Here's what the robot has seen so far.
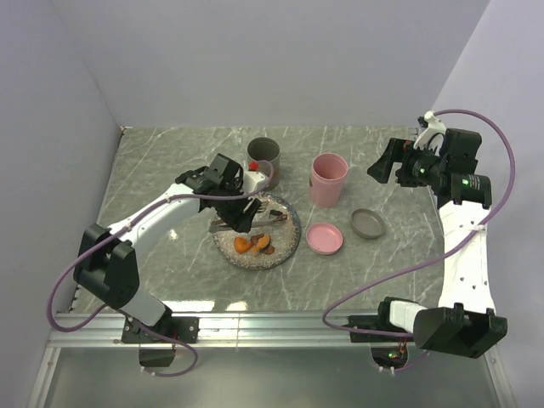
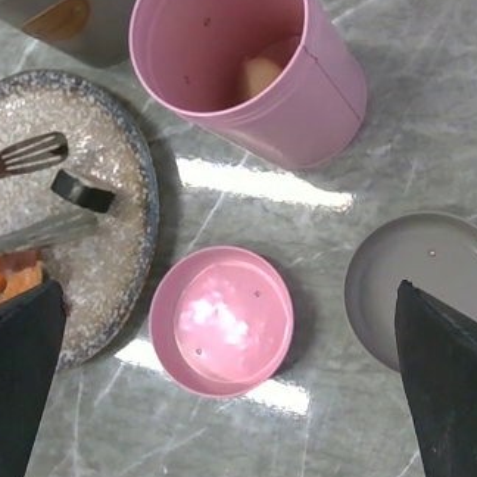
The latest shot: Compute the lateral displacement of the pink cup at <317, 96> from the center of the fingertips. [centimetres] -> Right by 5 cm
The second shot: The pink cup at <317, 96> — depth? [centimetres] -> 34 cm
